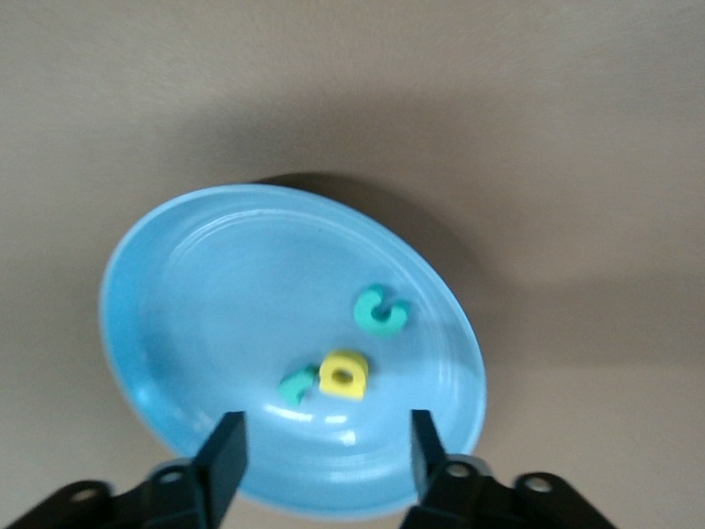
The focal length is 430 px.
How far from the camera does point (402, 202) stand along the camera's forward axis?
184 mm

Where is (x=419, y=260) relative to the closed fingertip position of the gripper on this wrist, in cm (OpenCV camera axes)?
(3.5, -6.6, 0.2)

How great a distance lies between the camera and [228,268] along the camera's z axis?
0.700 ft

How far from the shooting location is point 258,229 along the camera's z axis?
0.652ft

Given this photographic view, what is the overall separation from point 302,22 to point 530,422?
212 mm

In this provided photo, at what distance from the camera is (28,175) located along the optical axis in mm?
221

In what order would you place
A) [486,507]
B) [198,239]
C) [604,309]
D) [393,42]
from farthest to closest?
[198,239] → [604,309] → [393,42] → [486,507]

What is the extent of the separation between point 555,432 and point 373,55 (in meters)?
0.198

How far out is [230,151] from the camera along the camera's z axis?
0.628 feet

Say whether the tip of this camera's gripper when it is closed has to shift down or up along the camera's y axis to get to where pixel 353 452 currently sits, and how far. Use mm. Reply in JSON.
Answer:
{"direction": "down", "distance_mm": 42}

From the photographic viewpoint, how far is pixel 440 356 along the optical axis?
204 millimetres

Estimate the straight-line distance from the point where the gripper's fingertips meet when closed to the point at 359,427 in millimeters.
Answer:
79

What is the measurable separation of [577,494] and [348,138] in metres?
0.144

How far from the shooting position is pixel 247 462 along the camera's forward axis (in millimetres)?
156

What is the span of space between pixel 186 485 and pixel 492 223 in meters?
0.144

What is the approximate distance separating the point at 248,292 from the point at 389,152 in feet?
0.328

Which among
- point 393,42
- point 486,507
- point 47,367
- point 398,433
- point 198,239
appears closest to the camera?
point 486,507

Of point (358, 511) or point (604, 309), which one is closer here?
point (604, 309)

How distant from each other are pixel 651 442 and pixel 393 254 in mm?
158

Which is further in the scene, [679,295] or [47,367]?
[47,367]

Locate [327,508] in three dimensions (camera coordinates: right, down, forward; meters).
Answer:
(-0.016, 0.138, 0.245)

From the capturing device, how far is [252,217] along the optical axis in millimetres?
195

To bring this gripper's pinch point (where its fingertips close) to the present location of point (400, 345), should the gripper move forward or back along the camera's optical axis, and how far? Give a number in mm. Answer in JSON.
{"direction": "forward", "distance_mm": 46}

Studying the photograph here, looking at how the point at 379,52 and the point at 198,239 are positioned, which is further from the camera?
the point at 198,239

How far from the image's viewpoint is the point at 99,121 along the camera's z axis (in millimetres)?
199

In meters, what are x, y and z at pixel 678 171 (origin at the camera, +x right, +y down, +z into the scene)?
(0.119, -0.036, 0.156)

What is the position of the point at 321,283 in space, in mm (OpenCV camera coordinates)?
(-17, 7, 206)
